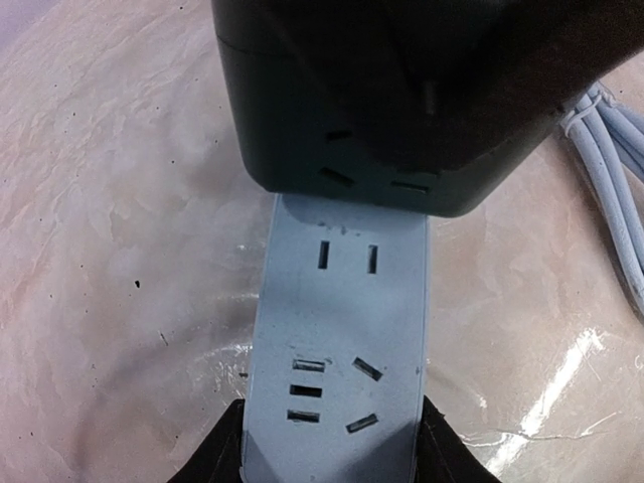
Please report the distance between the lens and the surface at <406, 361>. (in millimeters) Digits only.
=> 82
Tell me the distance between the camera and the surface at <174, 44>. (in millimeters) Digits only.
=> 178
Which object has the greater depth, the surface at <399, 459> or the surface at <301, 219>?
=> surface at <301, 219>
How far apart are the surface at <174, 44> and the surface at <399, 459> in real space, point to point? (in millimeters) Digits only.
=> 228
what's the real distance the surface at <406, 361> to the surface at <404, 111>
(in millimeters) Digits only.
=> 59
The surface at <412, 341> — depth? (in millimeters) Digits only.
=> 84
does the surface at <86, 254> sit further than 65 mm away from the lens
=> yes
